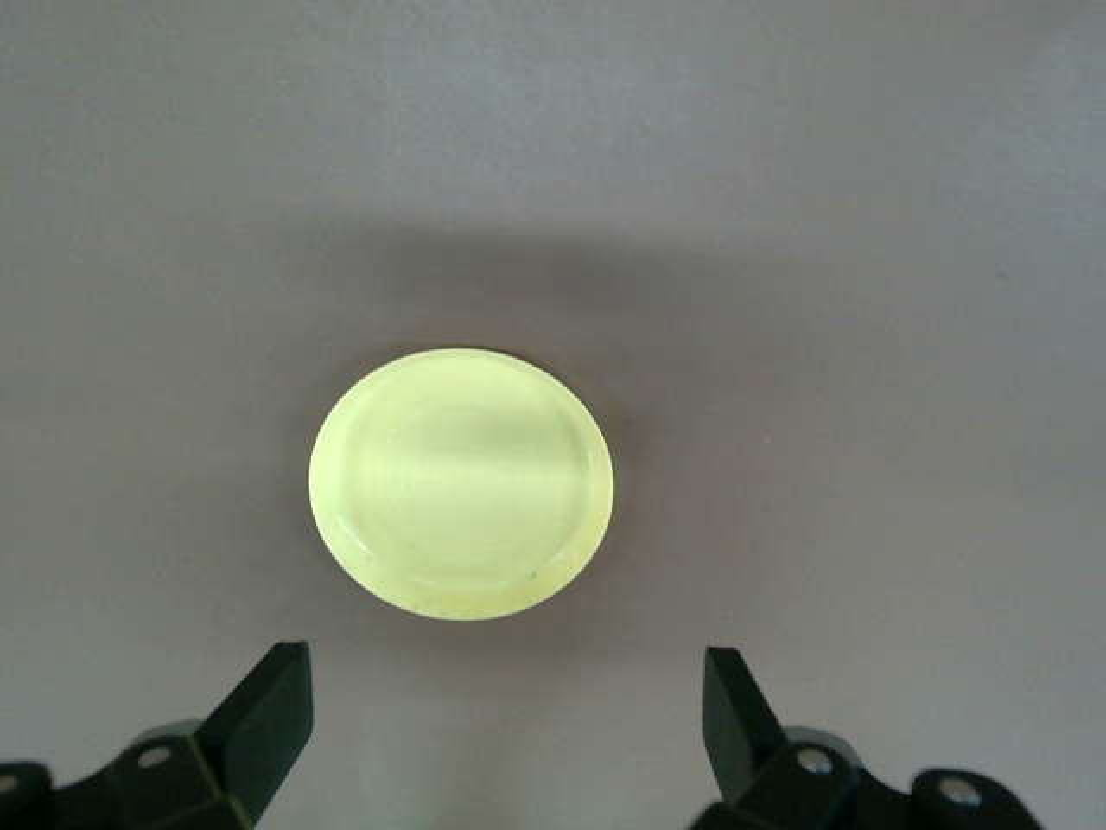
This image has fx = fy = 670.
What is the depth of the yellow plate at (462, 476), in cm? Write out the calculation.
True size ≈ 18.7 cm
Edges: (310, 483), (612, 483)
Size in pixels = 612 − 310 = 302 px
Depth = focal length × true size / size in pixels = 670 × 18.7 / 302 = 41.5 cm
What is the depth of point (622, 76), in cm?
35.0
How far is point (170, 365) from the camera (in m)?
0.390
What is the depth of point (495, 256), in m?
0.379
